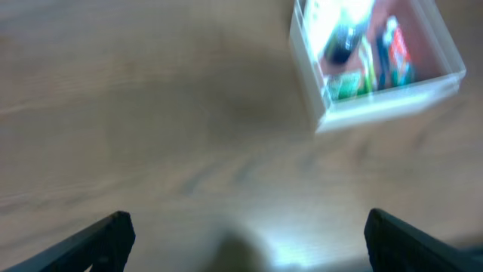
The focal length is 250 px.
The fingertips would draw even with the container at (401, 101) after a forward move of 279 mm.
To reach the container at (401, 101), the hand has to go right.
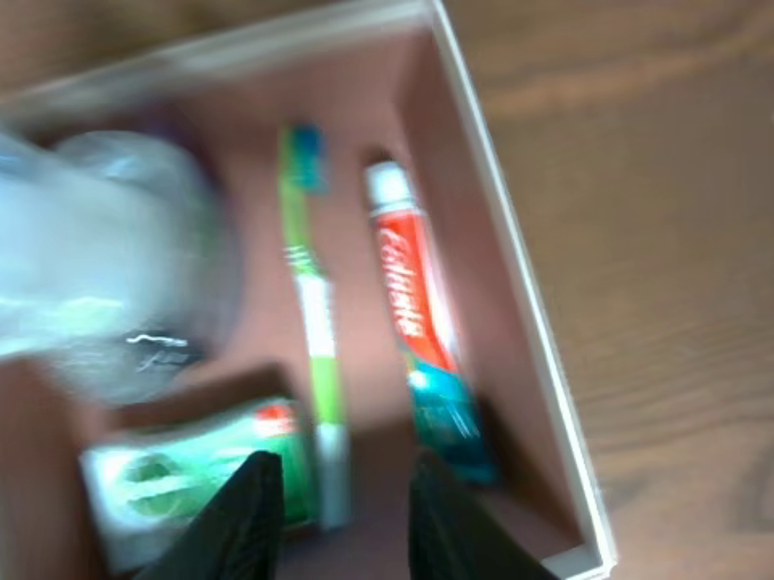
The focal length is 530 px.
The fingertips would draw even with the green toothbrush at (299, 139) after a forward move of 194 mm.
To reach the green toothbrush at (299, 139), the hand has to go left.
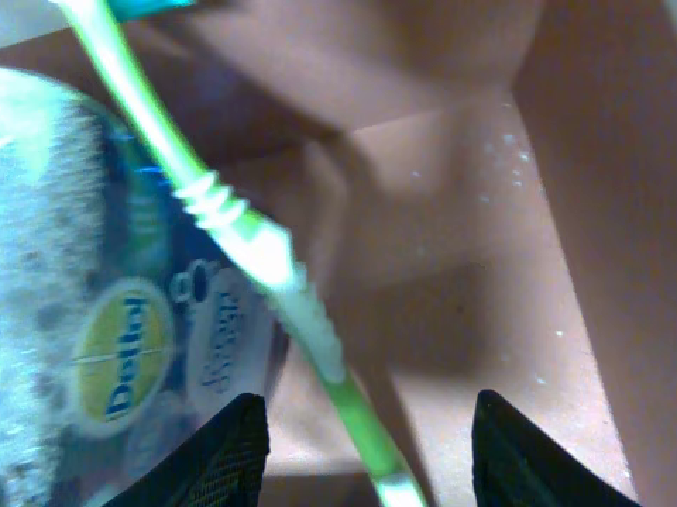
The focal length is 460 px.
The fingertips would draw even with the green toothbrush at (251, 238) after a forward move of 6 mm.
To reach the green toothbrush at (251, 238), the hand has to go left.
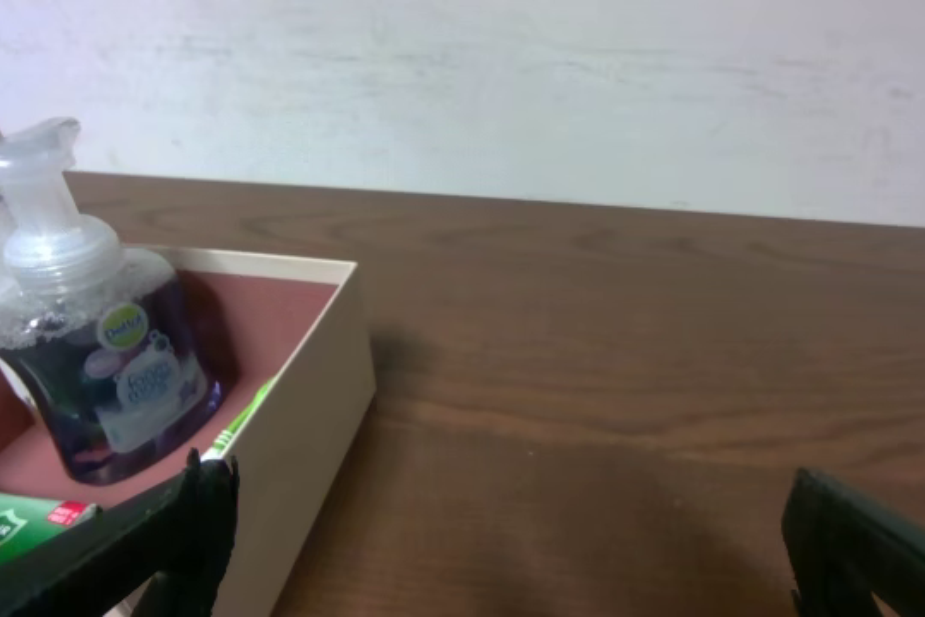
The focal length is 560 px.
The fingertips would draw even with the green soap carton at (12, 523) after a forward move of 99 mm.
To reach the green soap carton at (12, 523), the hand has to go left.
